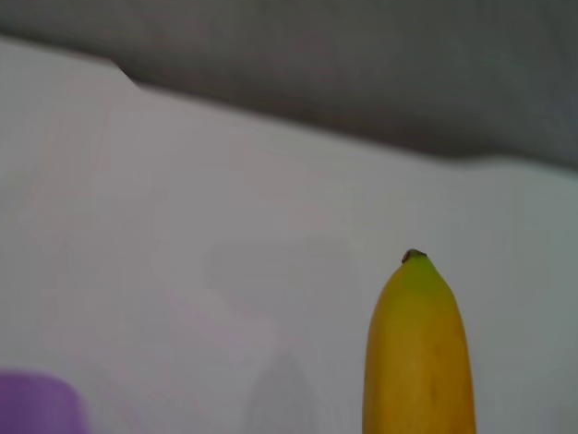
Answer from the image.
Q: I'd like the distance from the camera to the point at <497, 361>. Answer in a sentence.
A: That's 33.1 centimetres.
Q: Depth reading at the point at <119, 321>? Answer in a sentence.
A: It's about 35.9 centimetres away.
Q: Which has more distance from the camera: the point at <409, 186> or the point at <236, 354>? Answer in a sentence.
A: The point at <409, 186> sits farther back.
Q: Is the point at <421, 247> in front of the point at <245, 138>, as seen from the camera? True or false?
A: true
